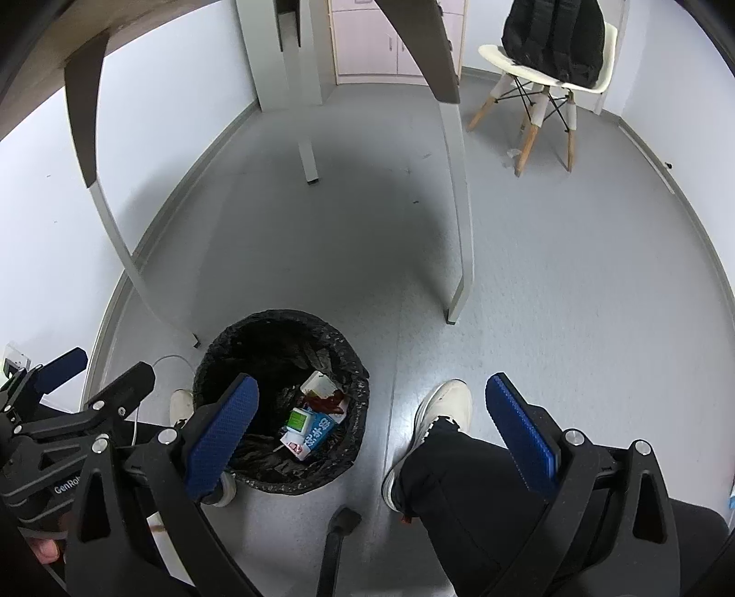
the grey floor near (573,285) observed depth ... 68.2cm
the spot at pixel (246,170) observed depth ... 98.9cm
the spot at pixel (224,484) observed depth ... 43.9cm
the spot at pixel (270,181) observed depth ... 93.3cm
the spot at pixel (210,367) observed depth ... 36.1cm
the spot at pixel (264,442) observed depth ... 45.0cm
